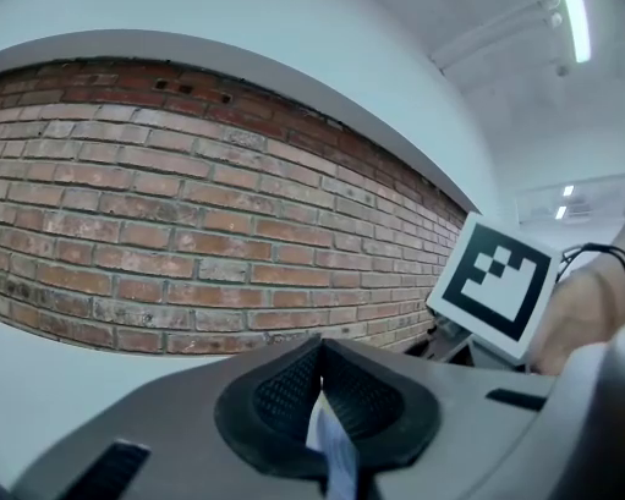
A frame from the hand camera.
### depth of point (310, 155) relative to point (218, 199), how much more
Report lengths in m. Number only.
0.131

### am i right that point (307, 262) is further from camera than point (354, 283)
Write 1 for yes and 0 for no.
0

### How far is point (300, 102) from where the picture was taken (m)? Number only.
0.491

